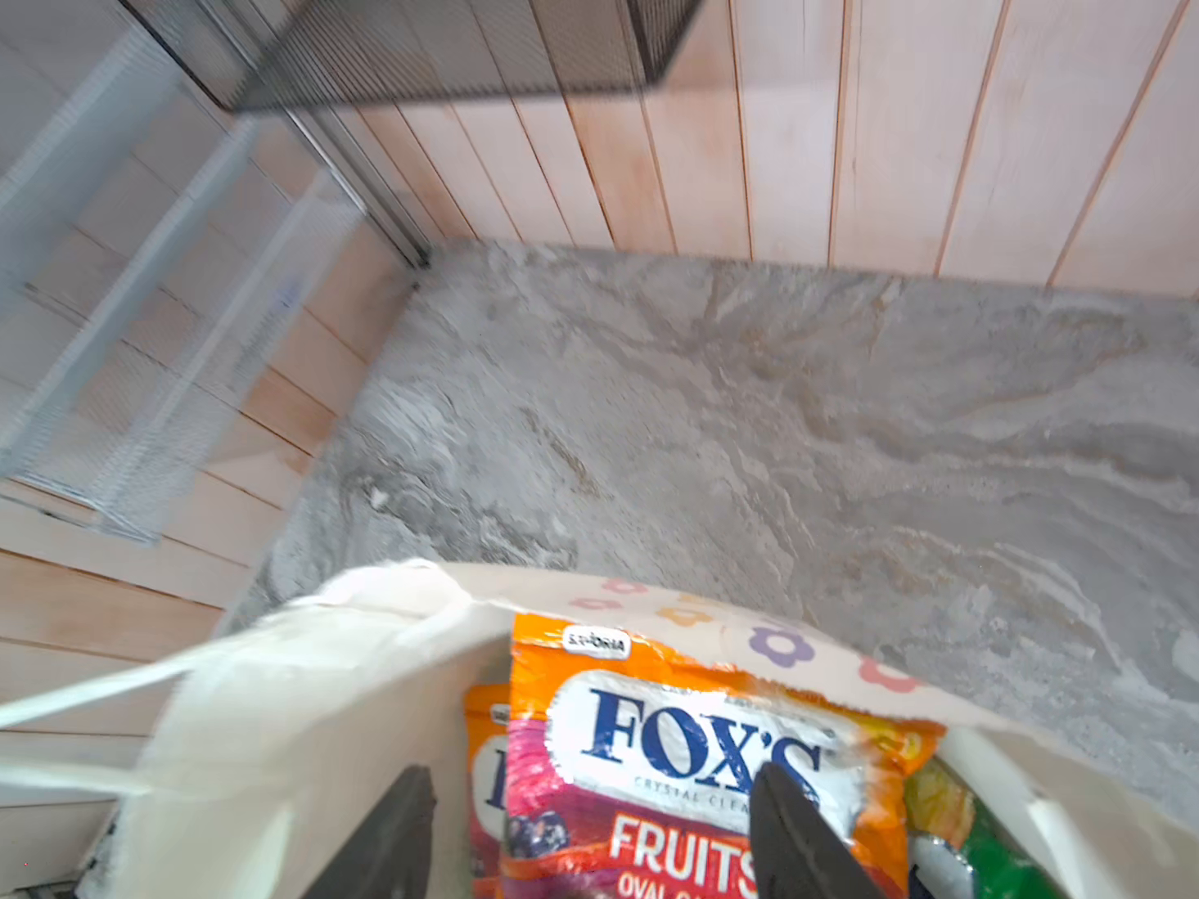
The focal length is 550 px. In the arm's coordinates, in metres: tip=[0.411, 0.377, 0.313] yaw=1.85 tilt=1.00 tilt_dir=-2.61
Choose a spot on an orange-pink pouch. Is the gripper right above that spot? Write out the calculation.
Orange-pink pouch: pixel (633, 859)
Going straight down, the gripper lands at: (695, 799)
Error right in the picture ≈ -0.020 m
Error up in the picture ≈ -0.014 m
Picture right, in the arm's axes = (cos(yaw), sin(yaw)) = (cos(1.85), sin(1.85)) = (-0.276, 0.961)
Picture up, in the arm's axes = (-sin(yaw), cos(yaw)) = (-0.961, -0.276)
Move = error right × picture right + error up × picture up = -0.020 × (-0.276, 0.961) + (-0.014) × (-0.961, -0.276) = (0.019, -0.015) m
New position = tip + move = (0.411, 0.377) + (0.019, -0.015) = (0.430, 0.362) m
Distance to move = √(0.019² + (-0.015)²) = 0.024 m
Lined up (within 0.02 m)? 0.024 ≥ 0.02, so no
